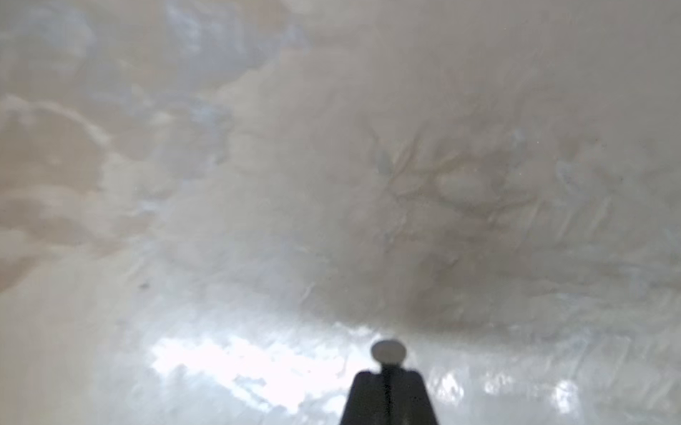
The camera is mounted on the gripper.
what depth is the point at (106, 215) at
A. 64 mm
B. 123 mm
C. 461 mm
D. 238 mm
B
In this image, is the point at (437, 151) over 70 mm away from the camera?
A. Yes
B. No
A
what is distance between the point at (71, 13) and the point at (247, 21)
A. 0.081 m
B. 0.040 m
B
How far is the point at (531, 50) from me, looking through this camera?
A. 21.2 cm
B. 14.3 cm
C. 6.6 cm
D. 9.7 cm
D
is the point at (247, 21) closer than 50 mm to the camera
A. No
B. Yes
A
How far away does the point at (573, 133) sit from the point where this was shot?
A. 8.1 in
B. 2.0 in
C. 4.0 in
C
